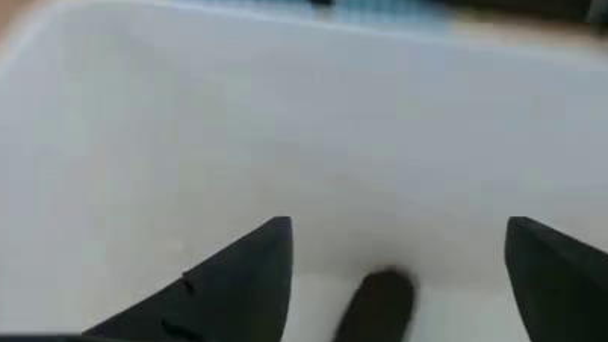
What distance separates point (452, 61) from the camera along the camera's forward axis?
0.22 m

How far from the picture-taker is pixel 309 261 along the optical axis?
342 mm

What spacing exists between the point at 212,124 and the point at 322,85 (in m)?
0.07

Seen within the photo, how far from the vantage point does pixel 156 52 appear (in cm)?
23.5

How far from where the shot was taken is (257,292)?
3.22 inches

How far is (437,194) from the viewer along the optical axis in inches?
11.01

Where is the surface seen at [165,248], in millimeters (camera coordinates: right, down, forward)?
(-87, 49, 323)

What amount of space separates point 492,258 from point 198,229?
0.19 metres

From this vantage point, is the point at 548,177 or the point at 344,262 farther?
the point at 344,262

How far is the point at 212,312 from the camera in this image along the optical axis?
0.07 meters

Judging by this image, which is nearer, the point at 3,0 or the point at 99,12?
the point at 99,12

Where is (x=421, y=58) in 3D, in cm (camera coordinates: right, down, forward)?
(5.3, -5.1, 21.8)

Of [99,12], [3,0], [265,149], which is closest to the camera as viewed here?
[99,12]

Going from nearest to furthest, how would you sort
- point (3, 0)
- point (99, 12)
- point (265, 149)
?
point (99, 12), point (265, 149), point (3, 0)

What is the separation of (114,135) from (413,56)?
0.496 feet

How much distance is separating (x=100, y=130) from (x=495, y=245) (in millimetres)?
234

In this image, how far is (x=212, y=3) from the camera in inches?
8.64

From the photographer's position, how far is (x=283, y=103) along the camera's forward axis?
249 millimetres

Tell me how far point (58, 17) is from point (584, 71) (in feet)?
0.75

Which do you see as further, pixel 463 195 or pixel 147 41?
pixel 463 195

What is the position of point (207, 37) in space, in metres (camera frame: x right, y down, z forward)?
(-0.043, -0.061, 0.227)

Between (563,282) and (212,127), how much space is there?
0.699 ft

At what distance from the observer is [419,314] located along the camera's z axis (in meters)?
0.34
